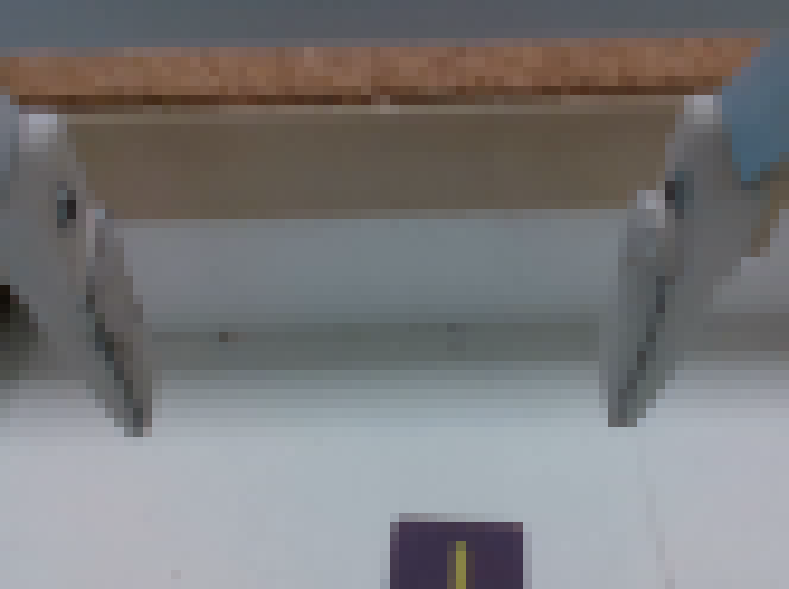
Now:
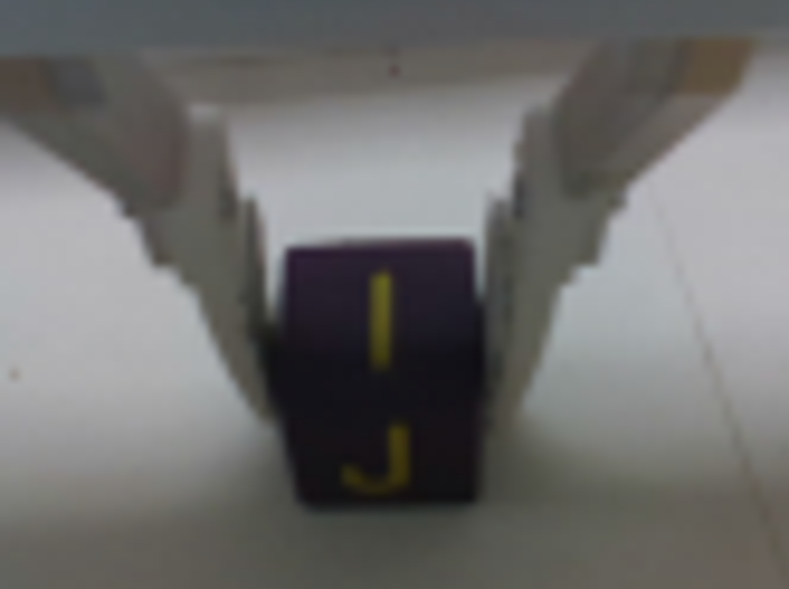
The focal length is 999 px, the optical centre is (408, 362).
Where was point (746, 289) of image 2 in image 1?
[701, 547]
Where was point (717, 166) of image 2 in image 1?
[687, 441]
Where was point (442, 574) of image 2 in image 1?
out of view
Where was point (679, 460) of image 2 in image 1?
out of view
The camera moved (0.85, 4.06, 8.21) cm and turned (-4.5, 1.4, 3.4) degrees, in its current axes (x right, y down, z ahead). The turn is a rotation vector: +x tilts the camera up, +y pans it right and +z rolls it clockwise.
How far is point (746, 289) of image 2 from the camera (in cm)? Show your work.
Same point in image 1: (701, 547)
Lens distortion: small
With the camera's turn undone = (701, 547) rotated by (4.5, -1.4, -3.4) degrees = (680, 449)
Disparity in y = 449 - 289 = 160 px
Pixels from centre = 449 - 362 = 87 px
Depth = (focal length * move down - pixels from centre * move ahead) / disparity = (999 * 4.06 - 87 * 8.21) / 160 = (4055.94 - 714.27) / 160 = 3341.67 / 160 = 20.9 cm
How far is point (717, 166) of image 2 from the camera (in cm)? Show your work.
Same point in image 1: (687, 441)
Lens distortion: small
With the camera's turn undone = (687, 441) rotated by (4.5, -1.4, -3.4) degrees = (662, 346)
Disparity in y = 346 - 166 = 180 px
Pixels from centre = 346 - 362 = -16 px
Depth = (focal length * move down - pixels from centre * move ahead) / disparity = (999 * 4.06 - (-16) * 8.21) / 180 = (4055.94 - (-131.36)) / 180 = 4187.3 / 180 = 23.3 cm
